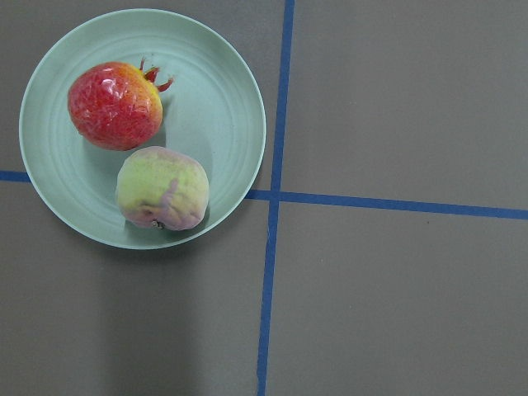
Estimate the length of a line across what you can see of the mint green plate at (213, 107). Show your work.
Actual span: about 22.8 cm
Edge pixels: (20, 129), (265, 129)
Apparent span = 265 - 20 = 245 px
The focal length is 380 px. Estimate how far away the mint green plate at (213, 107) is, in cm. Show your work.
Distance from the camera = focal length * actual span / apparent span = 380 * 22.8 / 245 = 35.4 cm
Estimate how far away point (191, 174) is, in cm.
31.9
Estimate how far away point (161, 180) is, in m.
0.306
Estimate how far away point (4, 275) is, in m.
0.367
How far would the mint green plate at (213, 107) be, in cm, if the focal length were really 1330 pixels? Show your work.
Distance from the camera = focal length * actual span / apparent span = 1330 * 22.8 / 245 = 123.8 cm
